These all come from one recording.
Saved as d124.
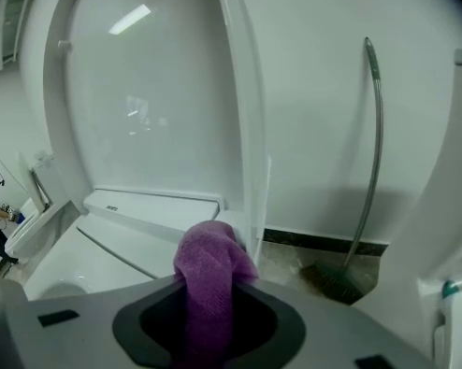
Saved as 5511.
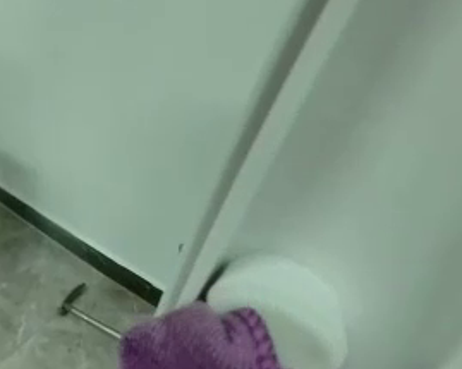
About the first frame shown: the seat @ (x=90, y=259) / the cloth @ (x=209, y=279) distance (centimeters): 21.5
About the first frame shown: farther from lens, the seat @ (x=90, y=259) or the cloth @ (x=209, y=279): seat
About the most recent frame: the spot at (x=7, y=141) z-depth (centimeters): 78.4
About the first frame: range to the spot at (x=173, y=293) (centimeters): 6.0
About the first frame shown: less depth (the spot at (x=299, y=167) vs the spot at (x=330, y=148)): spot at (x=330, y=148)
